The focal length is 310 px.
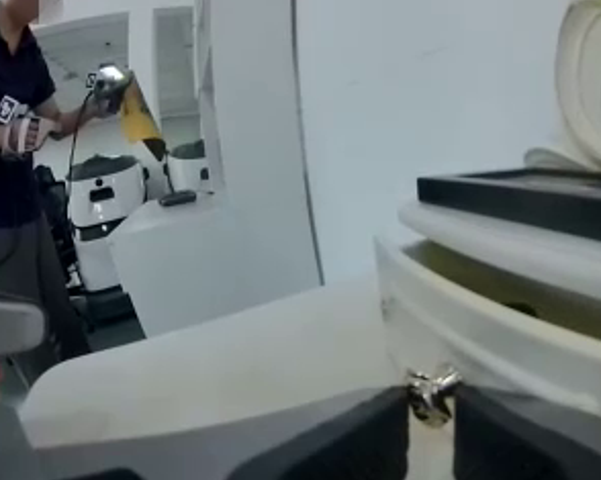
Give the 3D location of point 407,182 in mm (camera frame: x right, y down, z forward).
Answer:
(164, -92, 465)

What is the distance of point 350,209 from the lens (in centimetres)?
72.9

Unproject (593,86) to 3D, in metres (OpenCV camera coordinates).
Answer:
(0.176, -0.104, 0.122)

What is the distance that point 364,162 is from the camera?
1.977ft

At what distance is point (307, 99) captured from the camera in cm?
89.2

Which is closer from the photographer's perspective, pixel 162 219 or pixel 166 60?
pixel 162 219

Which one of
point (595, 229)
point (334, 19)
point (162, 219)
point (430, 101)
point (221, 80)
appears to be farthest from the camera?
point (162, 219)

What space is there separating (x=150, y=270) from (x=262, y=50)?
0.72m

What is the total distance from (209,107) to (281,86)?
2.353 ft

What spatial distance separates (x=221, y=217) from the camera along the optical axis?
99.7 centimetres

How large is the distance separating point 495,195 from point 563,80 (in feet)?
0.43

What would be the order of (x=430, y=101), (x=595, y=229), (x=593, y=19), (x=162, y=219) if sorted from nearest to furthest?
(x=595, y=229)
(x=593, y=19)
(x=430, y=101)
(x=162, y=219)

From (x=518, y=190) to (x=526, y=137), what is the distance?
0.20m

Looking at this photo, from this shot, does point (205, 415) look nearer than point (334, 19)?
Yes

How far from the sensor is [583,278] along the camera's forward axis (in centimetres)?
6.4

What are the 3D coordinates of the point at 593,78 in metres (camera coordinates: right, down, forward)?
(0.175, -0.109, 0.121)

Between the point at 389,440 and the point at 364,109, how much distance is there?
571 mm

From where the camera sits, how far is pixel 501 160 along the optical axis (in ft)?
0.89

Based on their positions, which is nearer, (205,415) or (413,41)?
(205,415)

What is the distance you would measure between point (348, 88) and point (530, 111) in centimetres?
45.2

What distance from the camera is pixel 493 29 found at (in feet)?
0.79

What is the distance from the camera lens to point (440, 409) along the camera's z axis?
0.10 m

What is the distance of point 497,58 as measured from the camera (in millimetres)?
244
